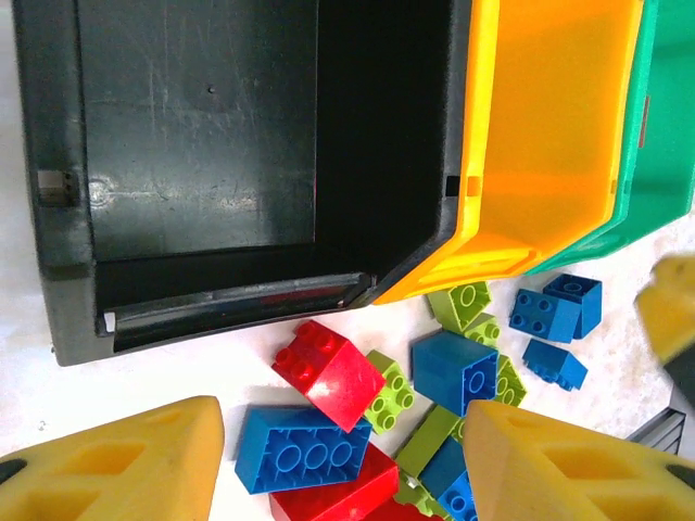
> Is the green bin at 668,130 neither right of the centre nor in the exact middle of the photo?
no
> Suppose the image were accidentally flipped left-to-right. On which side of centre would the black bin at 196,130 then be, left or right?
right
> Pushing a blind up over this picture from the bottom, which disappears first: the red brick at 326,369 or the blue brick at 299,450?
the blue brick
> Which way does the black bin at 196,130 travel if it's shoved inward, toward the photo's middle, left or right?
right
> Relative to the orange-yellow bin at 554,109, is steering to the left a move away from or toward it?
away from
